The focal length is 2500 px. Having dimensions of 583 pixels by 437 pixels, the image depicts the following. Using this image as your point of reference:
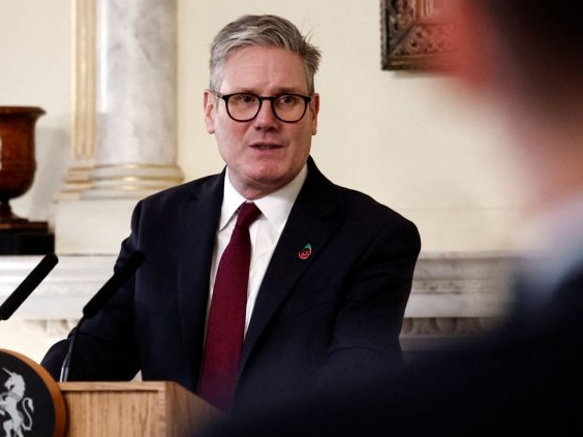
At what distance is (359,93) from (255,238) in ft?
17.3

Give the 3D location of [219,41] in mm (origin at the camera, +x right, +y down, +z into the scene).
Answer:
(-165, -407, 5762)

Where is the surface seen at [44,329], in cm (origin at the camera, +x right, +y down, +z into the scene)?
(-109, 49, 1105)

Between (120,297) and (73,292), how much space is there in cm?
493

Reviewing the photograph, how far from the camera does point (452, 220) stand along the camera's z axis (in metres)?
10.6

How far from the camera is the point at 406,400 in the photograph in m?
1.36

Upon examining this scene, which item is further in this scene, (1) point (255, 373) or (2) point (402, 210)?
(2) point (402, 210)

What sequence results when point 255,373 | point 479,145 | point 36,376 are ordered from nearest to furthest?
point 479,145 → point 36,376 → point 255,373

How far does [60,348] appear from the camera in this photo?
17.6ft

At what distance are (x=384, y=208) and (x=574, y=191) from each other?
455 centimetres

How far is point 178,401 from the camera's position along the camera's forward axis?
11.3ft

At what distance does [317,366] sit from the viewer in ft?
17.6

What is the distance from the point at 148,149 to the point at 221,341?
5.69 metres

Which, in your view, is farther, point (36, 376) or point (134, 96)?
point (134, 96)

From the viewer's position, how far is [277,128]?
5764 mm

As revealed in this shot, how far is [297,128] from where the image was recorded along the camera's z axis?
228 inches

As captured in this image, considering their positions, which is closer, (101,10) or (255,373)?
(255,373)

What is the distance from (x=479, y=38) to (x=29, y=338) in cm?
1016

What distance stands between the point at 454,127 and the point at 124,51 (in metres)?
9.85

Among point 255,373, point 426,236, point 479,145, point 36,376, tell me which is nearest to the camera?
point 479,145

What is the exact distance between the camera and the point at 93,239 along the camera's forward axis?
36.2 feet

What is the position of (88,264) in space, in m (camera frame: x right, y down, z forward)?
(-0.85, 0.19, 10.46)

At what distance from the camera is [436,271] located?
9860 mm
